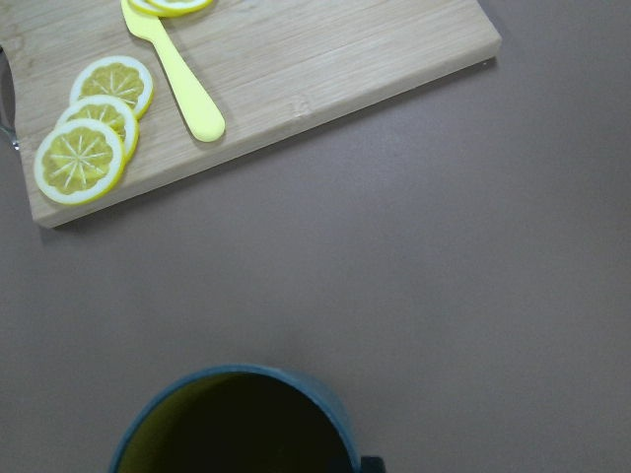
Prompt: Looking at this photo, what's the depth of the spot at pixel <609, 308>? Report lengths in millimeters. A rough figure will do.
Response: 261mm

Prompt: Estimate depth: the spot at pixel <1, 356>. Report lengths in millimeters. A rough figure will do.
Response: 279mm

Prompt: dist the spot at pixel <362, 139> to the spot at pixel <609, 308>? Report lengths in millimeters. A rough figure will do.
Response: 180mm

